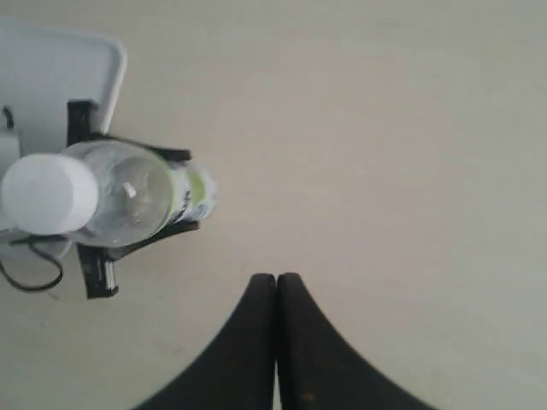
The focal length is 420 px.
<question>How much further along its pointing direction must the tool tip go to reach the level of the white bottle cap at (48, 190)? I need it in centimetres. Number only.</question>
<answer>8.7</answer>
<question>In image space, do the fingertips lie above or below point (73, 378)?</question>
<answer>above</answer>
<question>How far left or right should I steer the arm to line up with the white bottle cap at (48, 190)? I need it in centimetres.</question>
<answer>left: 10.6</answer>
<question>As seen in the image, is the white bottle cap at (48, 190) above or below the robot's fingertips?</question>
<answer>above</answer>
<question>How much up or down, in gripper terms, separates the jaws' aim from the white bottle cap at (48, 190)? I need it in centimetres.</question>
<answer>up: 0.3</answer>
